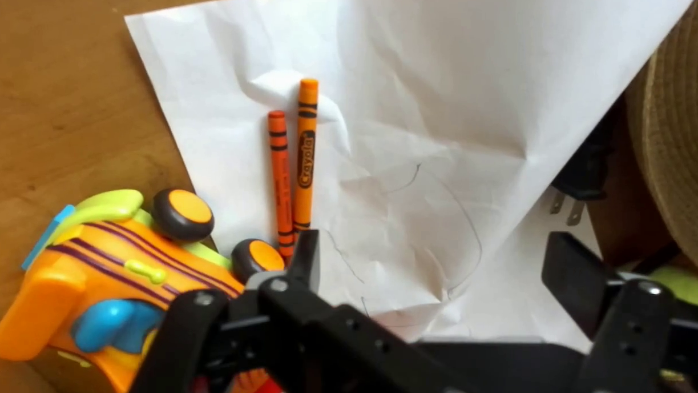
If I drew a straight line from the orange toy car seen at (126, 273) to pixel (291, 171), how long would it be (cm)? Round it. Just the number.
8

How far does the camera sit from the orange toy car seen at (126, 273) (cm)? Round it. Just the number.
16

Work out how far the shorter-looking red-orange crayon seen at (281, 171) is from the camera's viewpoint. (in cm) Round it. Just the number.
19

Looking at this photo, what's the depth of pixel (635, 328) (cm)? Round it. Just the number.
9

